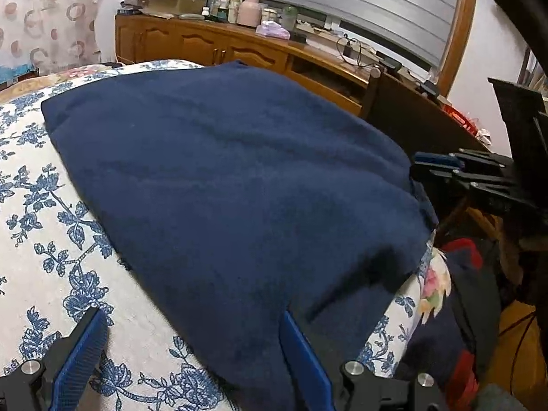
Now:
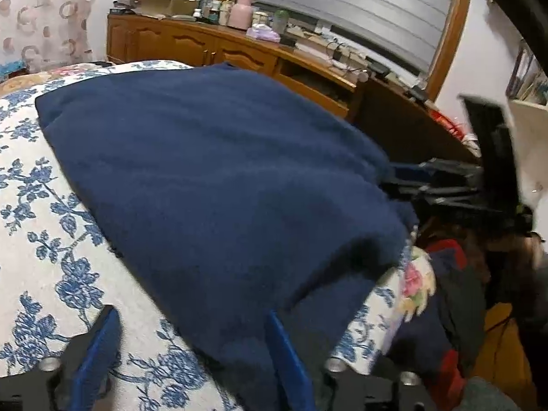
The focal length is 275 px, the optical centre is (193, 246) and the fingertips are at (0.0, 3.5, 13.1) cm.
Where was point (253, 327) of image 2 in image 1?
[269, 342]
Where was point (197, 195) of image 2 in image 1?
[210, 203]
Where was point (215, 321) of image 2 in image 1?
[230, 337]
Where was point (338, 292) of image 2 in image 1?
[358, 303]
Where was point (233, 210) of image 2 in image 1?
[248, 219]
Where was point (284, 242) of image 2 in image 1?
[303, 253]
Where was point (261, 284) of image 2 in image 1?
[277, 295]
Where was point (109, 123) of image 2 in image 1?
[118, 126]
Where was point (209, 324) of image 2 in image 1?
[223, 340]
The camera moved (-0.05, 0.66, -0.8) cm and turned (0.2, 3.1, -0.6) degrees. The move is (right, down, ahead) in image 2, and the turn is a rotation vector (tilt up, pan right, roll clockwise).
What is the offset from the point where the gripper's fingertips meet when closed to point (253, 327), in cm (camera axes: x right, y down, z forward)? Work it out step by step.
In image 1: (269, 342)
Lens distortion: too large to triangulate
Depth by eye ~ 12.2 cm
Right of the camera ~ 2.8 cm
Down from the camera ~ 3.8 cm
Offset = (right, down, depth) - fingertips = (2.8, 3.8, 12.2) - (0.0, 3.5, 13.1) = (2.8, 0.3, -0.9) cm
Between the fingers? maybe
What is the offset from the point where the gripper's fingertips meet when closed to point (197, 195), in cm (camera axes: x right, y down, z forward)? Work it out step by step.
In image 1: (210, 203)
Lens distortion: small
Without the rotation = (210, 203) rotated by (-0.2, -3.1, 0.6) degrees = (196, 204)
Parallax in y = 204 - 195 = 9 px, too small to triangulate
Depth by eye ~ 15.3 cm
Right of the camera = (x - centre x) * depth / focal length = (197 - 193) * 15.3 / 275 = 0.2 cm
Down from the camera = (y - centre y) * depth / focal length = (195 - 246) * 15.3 / 275 = -2.8 cm
Offset = (right, down, depth) - fingertips = (0.2, -2.8, 15.3) - (0.0, 3.5, 13.1) = (0.2, -6.3, 2.2) cm
Between the fingers? no
